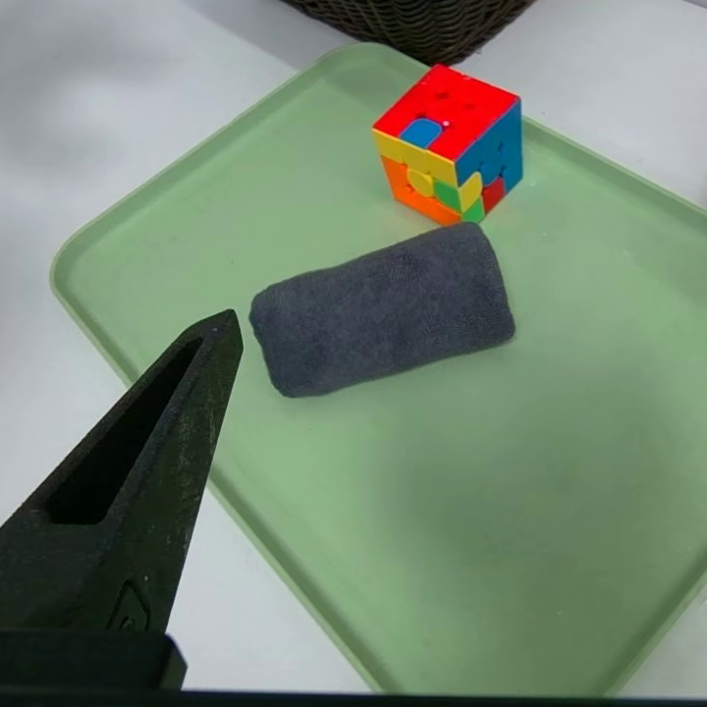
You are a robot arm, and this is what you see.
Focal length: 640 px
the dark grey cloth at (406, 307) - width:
5.7cm
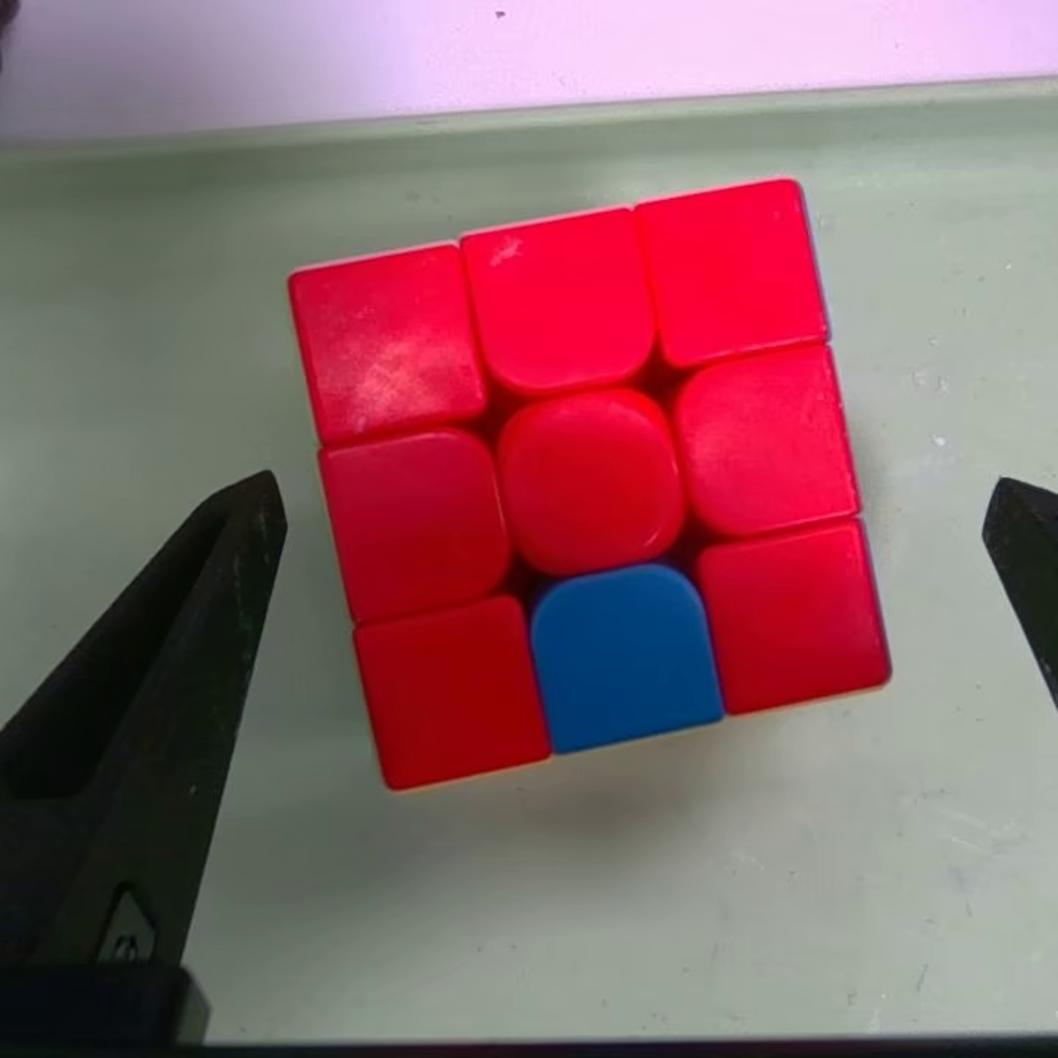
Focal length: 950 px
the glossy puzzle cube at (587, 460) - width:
5.5cm
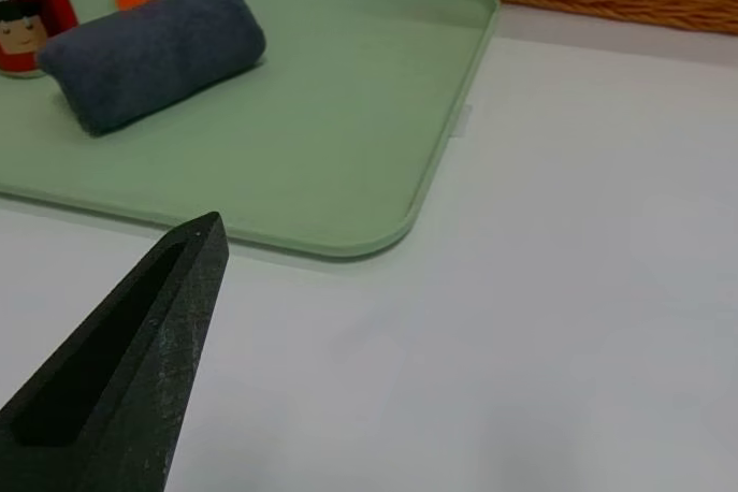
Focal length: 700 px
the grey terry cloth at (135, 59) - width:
5.3cm
